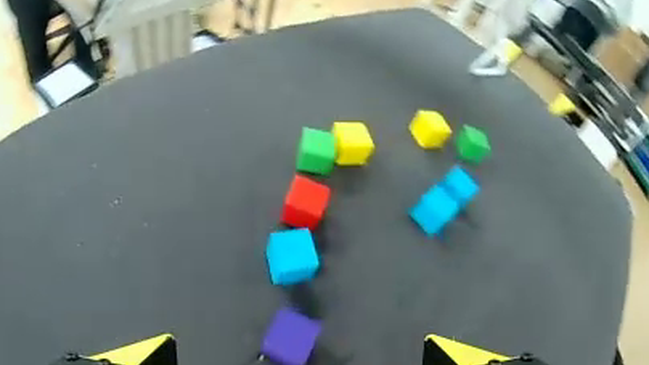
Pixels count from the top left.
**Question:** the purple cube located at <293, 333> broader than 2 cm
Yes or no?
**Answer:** yes

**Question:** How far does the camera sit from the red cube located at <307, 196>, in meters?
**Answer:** 0.271 m

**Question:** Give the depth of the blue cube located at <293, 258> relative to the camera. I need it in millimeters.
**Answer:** 241 mm

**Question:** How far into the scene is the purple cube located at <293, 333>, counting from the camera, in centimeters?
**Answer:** 21.3 cm

